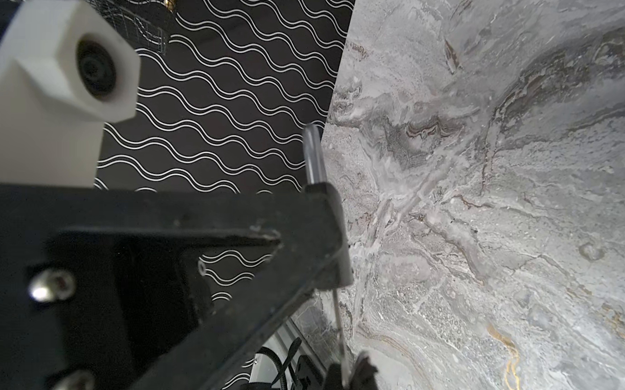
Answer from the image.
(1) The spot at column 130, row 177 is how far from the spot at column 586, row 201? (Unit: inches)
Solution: 23.6in
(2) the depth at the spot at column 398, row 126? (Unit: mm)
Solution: 403mm
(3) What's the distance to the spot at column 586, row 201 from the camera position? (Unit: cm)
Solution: 19.6cm
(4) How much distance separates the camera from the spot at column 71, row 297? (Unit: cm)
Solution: 7.5cm
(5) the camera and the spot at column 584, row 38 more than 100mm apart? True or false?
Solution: true
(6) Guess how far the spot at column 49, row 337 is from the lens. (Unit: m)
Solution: 0.069m
